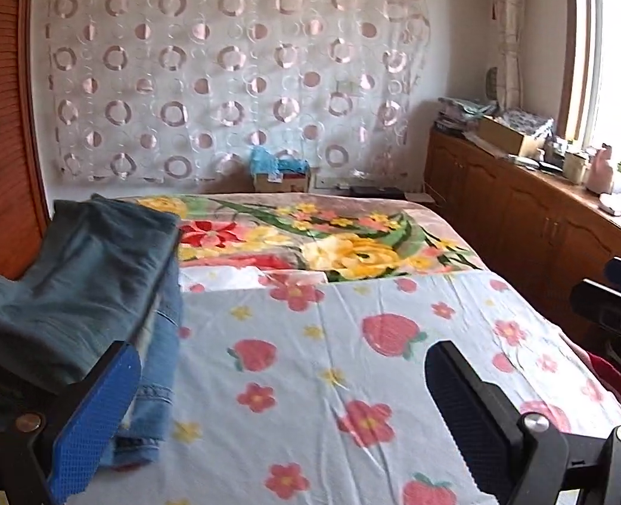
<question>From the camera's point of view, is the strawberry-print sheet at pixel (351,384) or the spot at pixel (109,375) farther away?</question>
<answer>strawberry-print sheet at pixel (351,384)</answer>
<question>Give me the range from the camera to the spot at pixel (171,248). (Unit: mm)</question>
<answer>308</answer>
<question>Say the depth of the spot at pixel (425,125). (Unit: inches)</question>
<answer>83.7</answer>
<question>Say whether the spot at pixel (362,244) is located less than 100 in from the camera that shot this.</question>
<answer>Yes</answer>
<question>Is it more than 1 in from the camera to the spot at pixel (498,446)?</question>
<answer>Yes</answer>
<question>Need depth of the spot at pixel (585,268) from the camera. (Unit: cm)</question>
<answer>118.1</answer>
